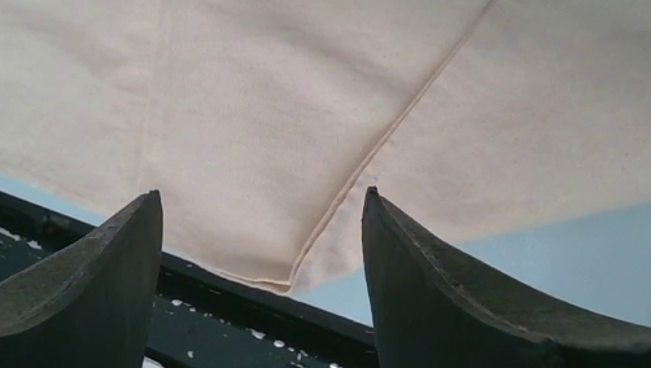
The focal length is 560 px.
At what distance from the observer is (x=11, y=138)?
0.339 metres

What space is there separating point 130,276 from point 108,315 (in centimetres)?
1.5

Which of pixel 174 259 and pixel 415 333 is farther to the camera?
pixel 174 259

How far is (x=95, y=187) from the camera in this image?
327 mm

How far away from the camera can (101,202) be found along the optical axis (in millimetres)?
329

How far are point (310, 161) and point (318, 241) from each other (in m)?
0.041

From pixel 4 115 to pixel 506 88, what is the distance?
0.973 feet

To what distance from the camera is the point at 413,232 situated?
117 millimetres

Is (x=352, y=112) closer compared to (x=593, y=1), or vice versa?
(x=593, y=1)

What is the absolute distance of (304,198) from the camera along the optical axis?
0.286 meters

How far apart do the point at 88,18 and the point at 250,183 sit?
133 mm

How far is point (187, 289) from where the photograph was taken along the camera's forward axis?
33.4cm

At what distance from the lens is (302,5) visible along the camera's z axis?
262mm

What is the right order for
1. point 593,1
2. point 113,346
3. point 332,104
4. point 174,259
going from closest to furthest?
point 113,346 → point 593,1 → point 332,104 → point 174,259

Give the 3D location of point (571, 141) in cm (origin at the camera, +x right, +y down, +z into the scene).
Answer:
(10.2, -1.8, 24.5)

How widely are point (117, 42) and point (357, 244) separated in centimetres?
17.1

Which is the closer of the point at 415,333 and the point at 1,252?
the point at 415,333

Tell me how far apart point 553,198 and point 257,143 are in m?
0.140

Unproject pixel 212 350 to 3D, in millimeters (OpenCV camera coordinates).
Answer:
(-69, 99, 336)

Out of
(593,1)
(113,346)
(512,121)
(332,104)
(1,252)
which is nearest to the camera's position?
(113,346)

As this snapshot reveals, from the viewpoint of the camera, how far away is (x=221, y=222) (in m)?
0.305

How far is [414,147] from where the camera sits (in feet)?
0.866

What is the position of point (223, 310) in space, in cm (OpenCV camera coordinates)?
(-6.1, 7.4, 32.9)
